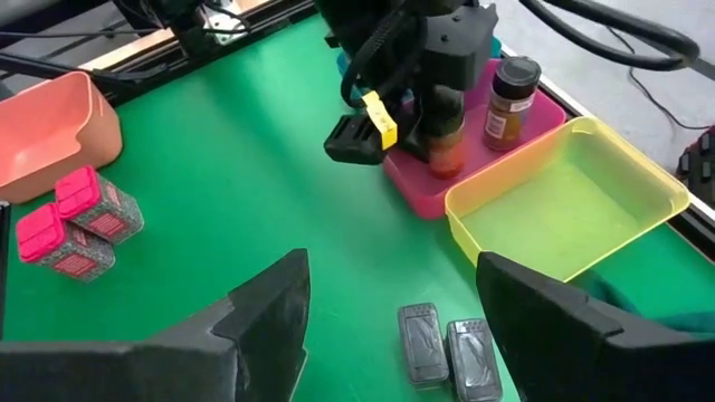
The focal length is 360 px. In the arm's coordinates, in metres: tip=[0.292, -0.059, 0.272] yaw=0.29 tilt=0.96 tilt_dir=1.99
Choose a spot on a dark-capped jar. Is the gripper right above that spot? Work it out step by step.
Dark-capped jar: at (446, 139)
Going straight down, the gripper lands at: (422, 370)
Gap right in the picture ≈ 0.043 m
Gap up in the picture ≈ 0.206 m
Picture right, in the arm's axes = (cos(yaw), sin(yaw)) = (cos(0.29), sin(0.29)) = (0.958, 0.286)
Picture up, in the arm's axes = (-sin(yaw), cos(yaw)) = (-0.286, 0.958)
Move = gap right × picture right + gap up × picture up = 0.043 × (0.958, 0.286) + 0.206 × (-0.286, 0.958) = (-0.018, 0.210) m
Target = tip + move = (0.292, -0.059) + (-0.018, 0.210) = (0.274, 0.151) m
Length of the move = √((-0.018)² + 0.210²) = 0.211 m
Lined up (within 0.02 m)? 0.211 ≥ 0.02, so no
